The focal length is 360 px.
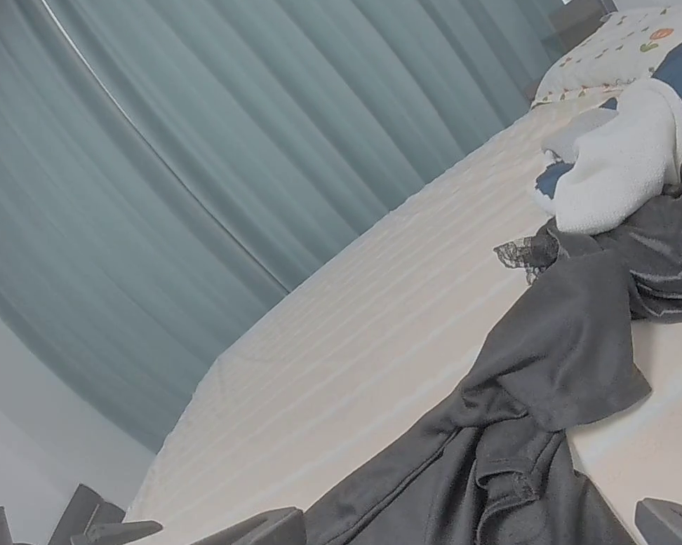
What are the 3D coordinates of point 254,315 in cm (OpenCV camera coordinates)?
(-43.0, 20.1, 183.9)

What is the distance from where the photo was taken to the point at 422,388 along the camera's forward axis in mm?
333

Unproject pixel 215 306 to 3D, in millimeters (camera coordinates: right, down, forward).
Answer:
(-630, 157, 1850)

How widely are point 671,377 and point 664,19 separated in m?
0.879

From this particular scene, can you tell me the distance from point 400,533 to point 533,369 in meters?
0.148

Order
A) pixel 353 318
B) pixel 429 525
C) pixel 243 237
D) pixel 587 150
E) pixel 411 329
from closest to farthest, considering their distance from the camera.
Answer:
pixel 429 525
pixel 587 150
pixel 411 329
pixel 353 318
pixel 243 237

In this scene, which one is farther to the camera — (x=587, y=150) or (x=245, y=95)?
(x=245, y=95)

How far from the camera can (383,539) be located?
0.715 ft

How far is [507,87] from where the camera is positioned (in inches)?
52.98

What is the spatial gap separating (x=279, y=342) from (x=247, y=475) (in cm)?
44.5

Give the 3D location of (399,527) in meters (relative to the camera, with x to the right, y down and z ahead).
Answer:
(0.031, 0.177, 0.216)

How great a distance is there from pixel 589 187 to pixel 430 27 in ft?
4.487

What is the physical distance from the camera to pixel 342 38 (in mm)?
1351

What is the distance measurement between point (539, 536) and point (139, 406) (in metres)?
2.576

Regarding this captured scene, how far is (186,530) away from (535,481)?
1.905 feet

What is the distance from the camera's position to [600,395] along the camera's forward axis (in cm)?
15.4

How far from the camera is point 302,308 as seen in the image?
1.034 meters

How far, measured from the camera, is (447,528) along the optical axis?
185 mm

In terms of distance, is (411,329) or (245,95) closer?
(411,329)

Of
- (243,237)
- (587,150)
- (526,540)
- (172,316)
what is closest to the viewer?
(526,540)

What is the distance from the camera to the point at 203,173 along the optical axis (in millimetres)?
1620

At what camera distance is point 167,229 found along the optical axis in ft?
5.682

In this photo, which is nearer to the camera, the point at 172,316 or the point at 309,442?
the point at 309,442
